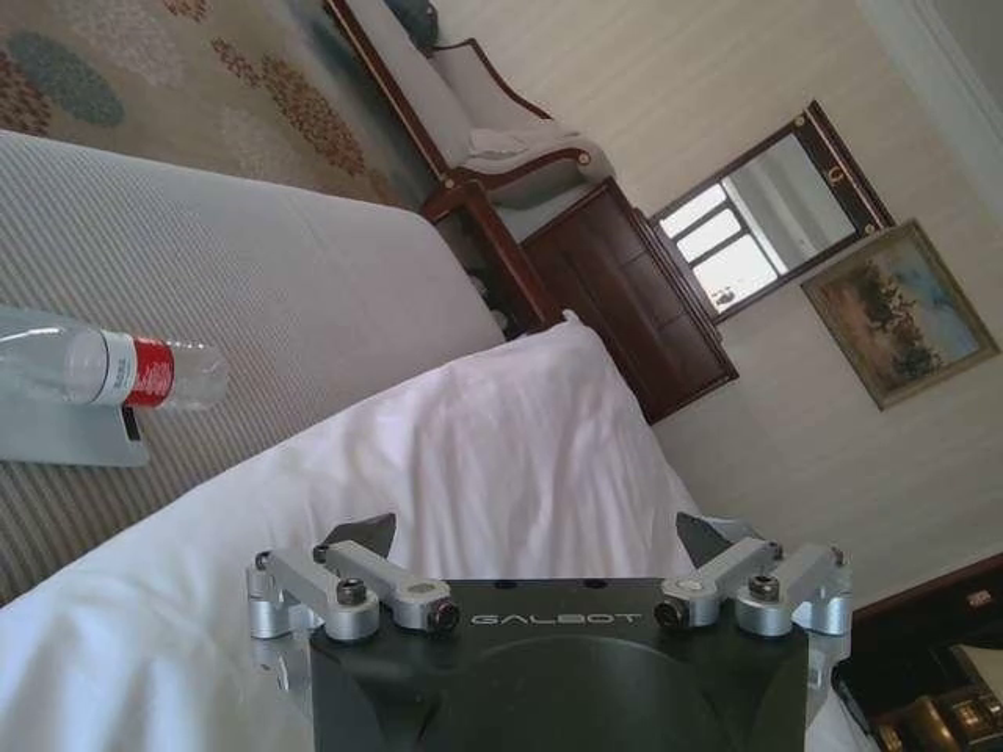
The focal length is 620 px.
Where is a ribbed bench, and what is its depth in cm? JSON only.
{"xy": [235, 267], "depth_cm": 79.3}
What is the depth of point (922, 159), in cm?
303.8
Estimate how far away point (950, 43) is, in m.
2.859
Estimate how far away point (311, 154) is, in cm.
233.8
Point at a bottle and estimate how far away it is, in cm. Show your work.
Pixel: (101, 367)
Opposite edges: (104, 404), (116, 333)
Span in the image = sqrt((116 - 104)^2 + (404 - 333)^2) = 72 px
Real span: about 5.8 cm
Depth = focal length * real span / span in the image = 620 * 5.8 / 72 = 49.9 cm
